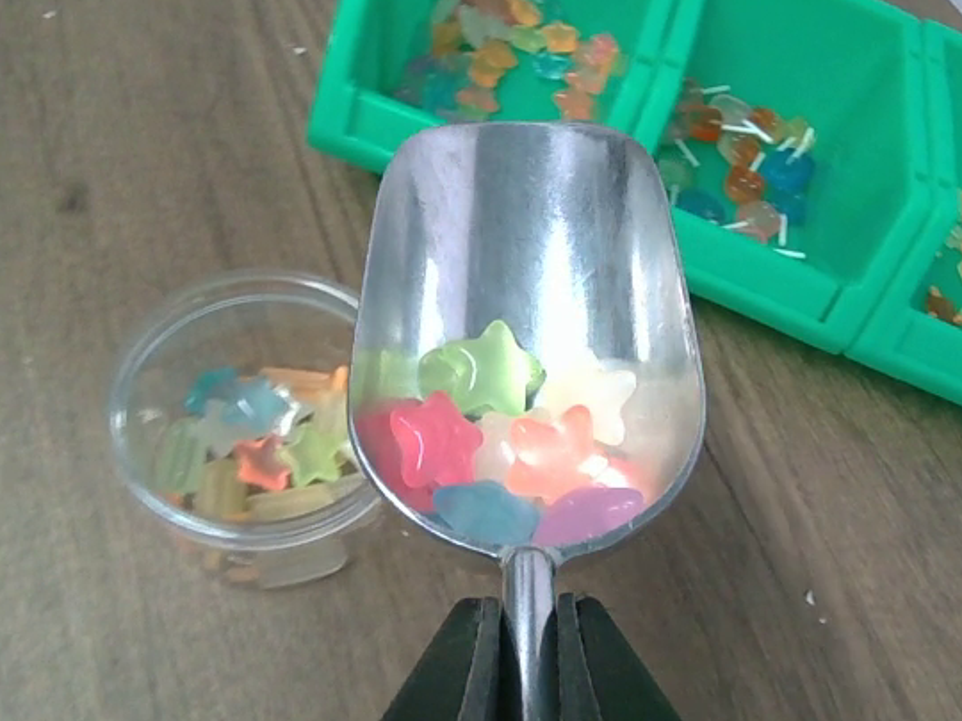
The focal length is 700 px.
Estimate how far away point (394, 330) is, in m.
0.12
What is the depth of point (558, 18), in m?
0.38
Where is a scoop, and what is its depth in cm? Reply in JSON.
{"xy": [528, 225], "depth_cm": 12.8}
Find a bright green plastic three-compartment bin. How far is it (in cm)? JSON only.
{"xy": [920, 114], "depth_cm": 30.0}
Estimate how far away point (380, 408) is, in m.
0.11
